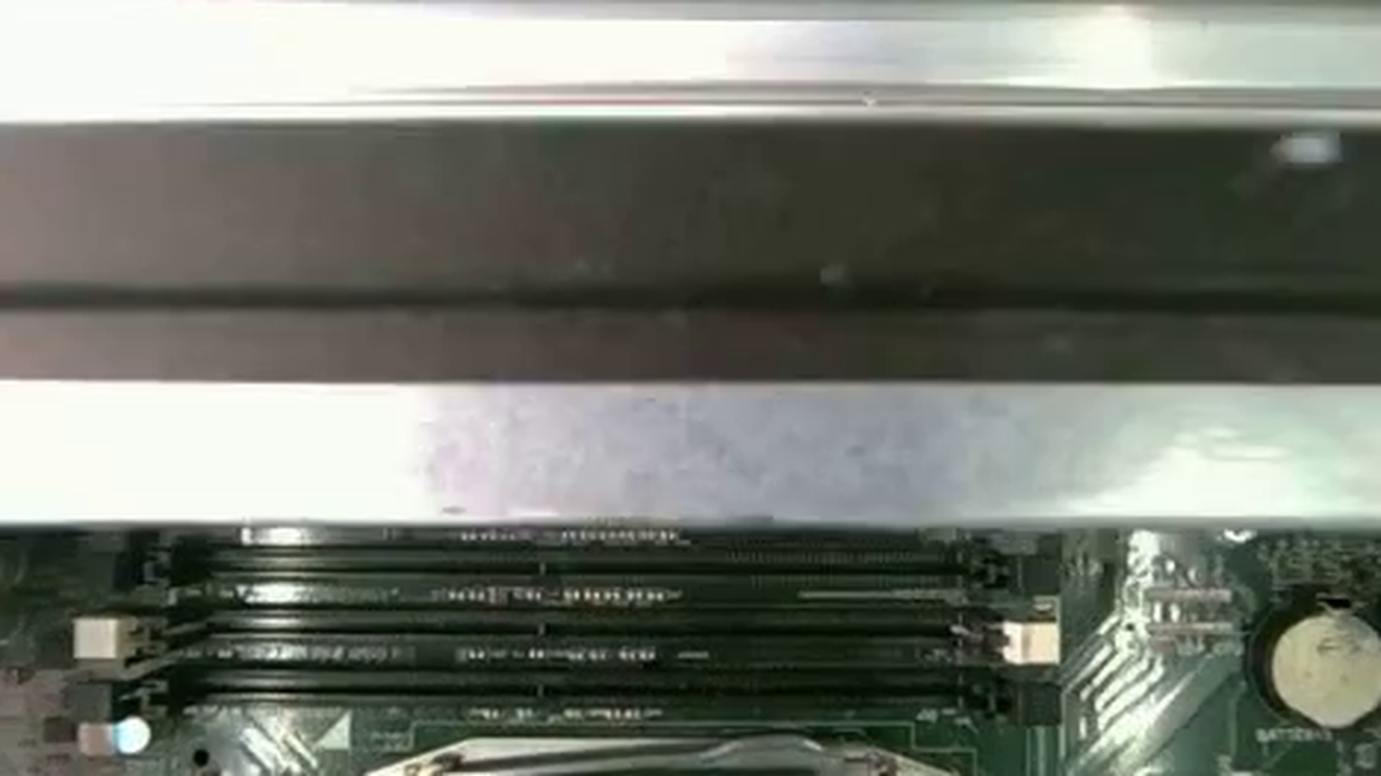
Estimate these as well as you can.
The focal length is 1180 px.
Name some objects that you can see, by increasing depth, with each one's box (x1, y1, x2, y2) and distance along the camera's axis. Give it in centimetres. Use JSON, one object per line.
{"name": "black RAM slot", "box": [171, 537, 1006, 584], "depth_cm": 19.5}
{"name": "black RAM slot", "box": [165, 664, 991, 711], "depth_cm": 19.6}
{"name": "black RAM slot", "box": [186, 631, 980, 679], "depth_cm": 19.9}
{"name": "black RAM slot", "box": [168, 605, 997, 643], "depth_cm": 19.9}

